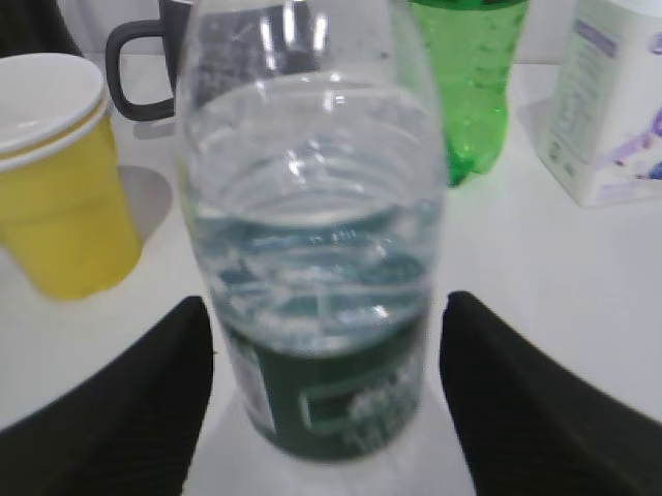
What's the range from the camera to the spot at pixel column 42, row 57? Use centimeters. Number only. 21.1
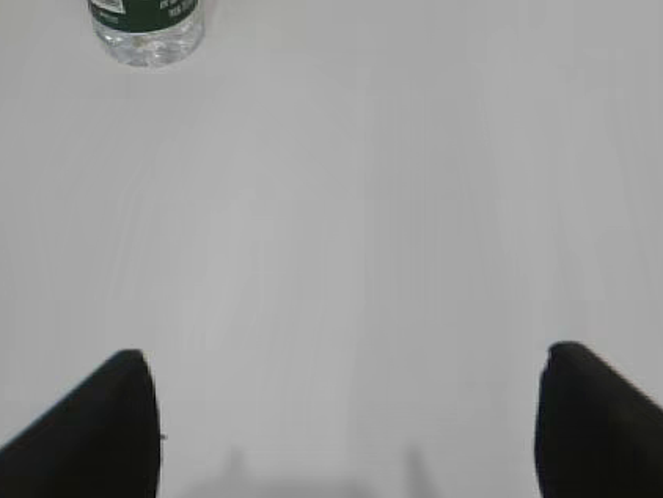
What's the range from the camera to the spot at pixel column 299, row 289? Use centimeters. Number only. 32.2
